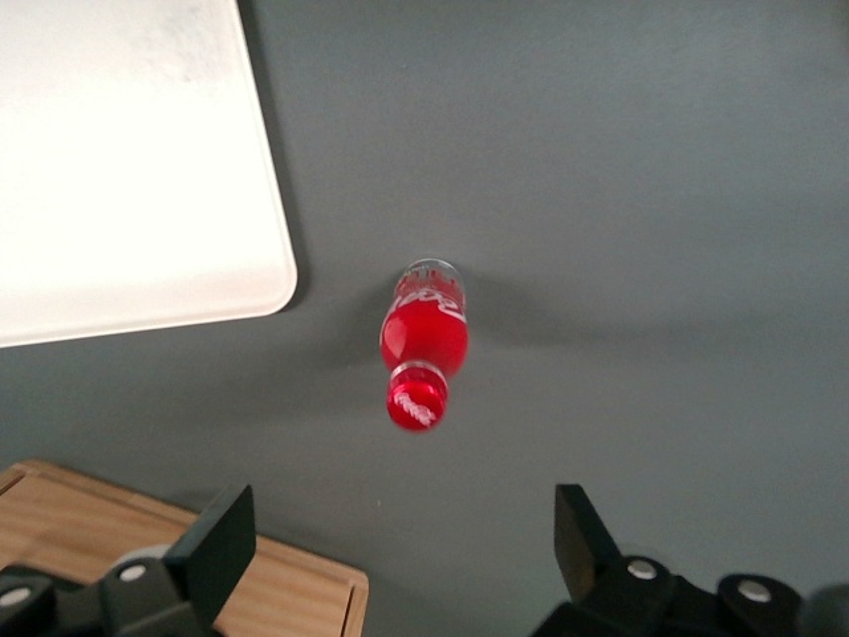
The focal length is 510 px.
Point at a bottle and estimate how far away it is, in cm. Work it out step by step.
Location: (422, 332)
Opposite edges: (381, 345), (467, 345)
Size in the image = 467 - 381 = 86 px
Real size ≈ 5.0 cm
Distance from the camera = focal length · real size / size in the image = 510 · 5.0 / 86 = 29.7 cm
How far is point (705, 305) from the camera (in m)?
0.400
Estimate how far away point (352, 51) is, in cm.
34.2
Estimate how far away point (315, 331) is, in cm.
41.1
